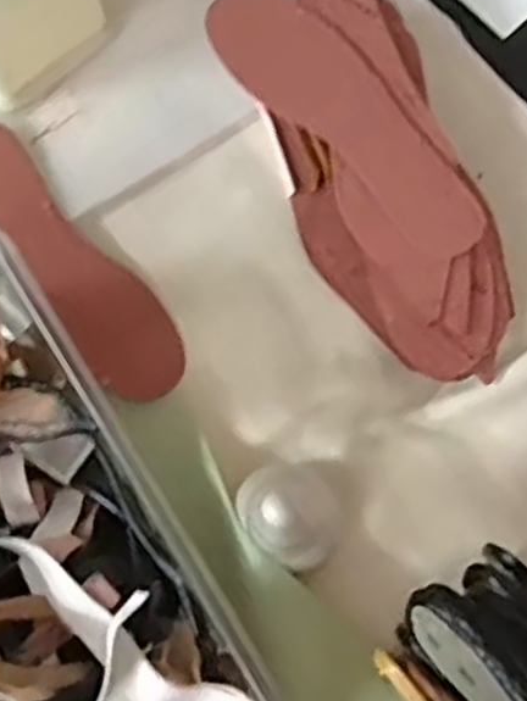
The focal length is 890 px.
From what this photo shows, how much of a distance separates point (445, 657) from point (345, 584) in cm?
9.3

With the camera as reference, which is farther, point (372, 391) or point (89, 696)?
point (372, 391)

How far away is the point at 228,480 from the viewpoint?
56.4 centimetres

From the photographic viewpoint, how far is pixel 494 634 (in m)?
0.447

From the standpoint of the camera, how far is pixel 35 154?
0.629 meters

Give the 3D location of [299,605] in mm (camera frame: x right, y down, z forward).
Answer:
(20, 147, 532)

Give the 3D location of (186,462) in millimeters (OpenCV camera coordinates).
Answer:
(-49, 70, 566)

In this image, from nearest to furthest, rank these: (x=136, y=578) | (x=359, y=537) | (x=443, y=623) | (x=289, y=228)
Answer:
(x=443, y=623) → (x=136, y=578) → (x=359, y=537) → (x=289, y=228)

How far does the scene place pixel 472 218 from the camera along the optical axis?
1.878 feet

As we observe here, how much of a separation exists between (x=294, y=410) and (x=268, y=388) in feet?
0.072

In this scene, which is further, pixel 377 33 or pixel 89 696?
pixel 377 33

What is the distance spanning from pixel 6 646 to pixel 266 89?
375 mm

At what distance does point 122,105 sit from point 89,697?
398 millimetres

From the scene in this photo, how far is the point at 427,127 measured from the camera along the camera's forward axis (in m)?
0.586

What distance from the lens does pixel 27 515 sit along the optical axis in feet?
1.730

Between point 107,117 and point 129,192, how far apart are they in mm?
62

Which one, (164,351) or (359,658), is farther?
(164,351)

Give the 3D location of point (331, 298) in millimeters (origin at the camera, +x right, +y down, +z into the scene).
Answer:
(46, -36, 608)

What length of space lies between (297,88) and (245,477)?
25.6cm

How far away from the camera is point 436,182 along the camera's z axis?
57.4 centimetres

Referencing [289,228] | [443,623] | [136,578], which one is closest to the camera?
[443,623]

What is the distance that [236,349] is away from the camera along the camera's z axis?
1.954ft

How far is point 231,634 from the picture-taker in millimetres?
457
